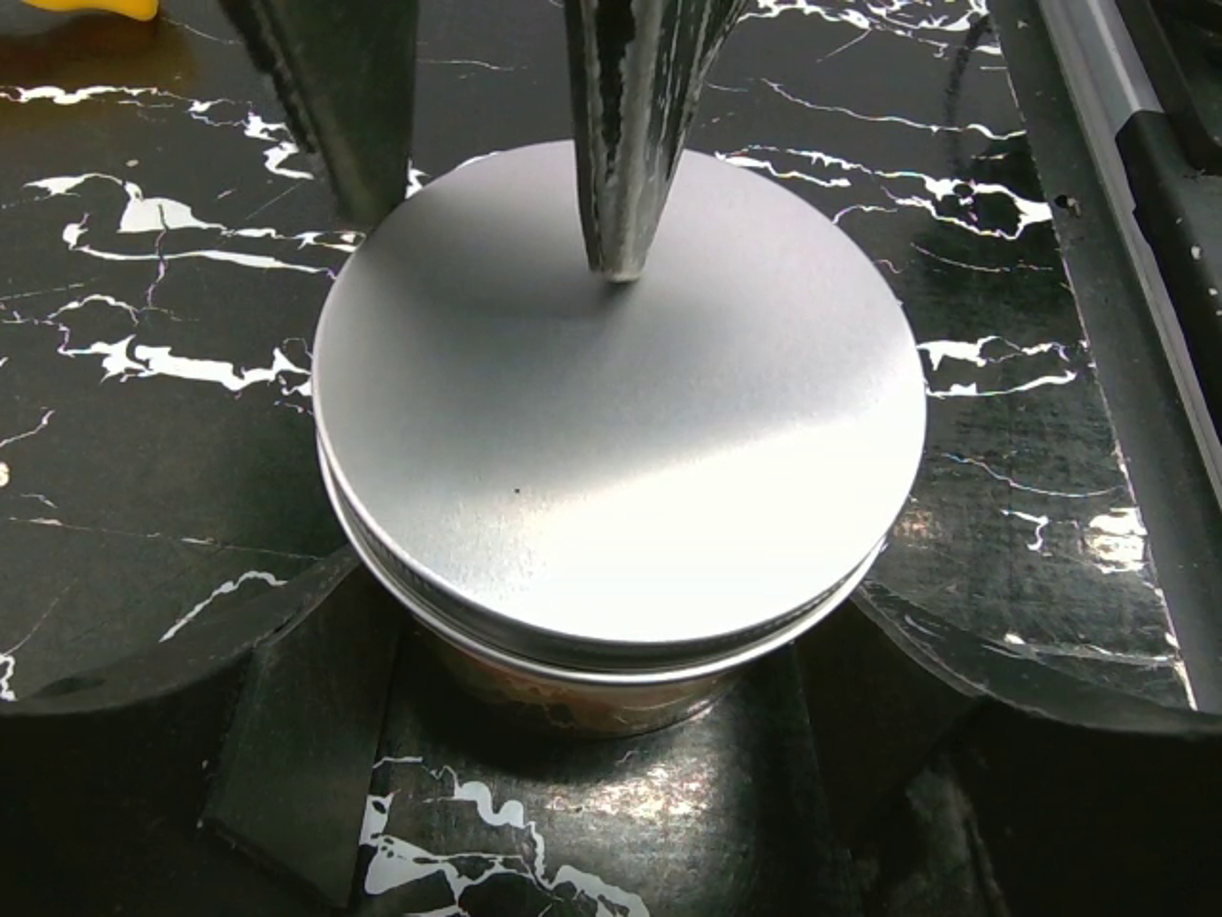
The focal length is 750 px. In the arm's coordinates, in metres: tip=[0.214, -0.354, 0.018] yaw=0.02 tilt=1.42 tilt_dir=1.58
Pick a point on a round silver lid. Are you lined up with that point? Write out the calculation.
Round silver lid: pixel (642, 469)
Spot straight below the gripper: (604, 561)
Error right in the picture ≈ 0.001 m
Error up in the picture ≈ -0.015 m, ignoring height (the point only appears above the landing spot because of the viewpoint)
Picture right, in the arm's axes = (cos(yaw), sin(yaw)) = (cos(0.02), sin(0.02)) = (1.000, 0.020)
Picture up, in the arm's axes = (-sin(yaw), cos(yaw)) = (-0.020, 1.000)
Move = error right * picture right + error up * picture up = 0.001 * (1.000, 0.020) + (-0.015) * (-0.020, 1.000) = (0.001, -0.015) m
Goal = tip + move = (0.214, -0.354) + (0.001, -0.015) = (0.215, -0.369) m
Distance to move = sqrt(0.001^2 + (-0.015)^2) = 0.015 m
Lined up (within 0.02 m)? 0.015 < 0.02, so yes
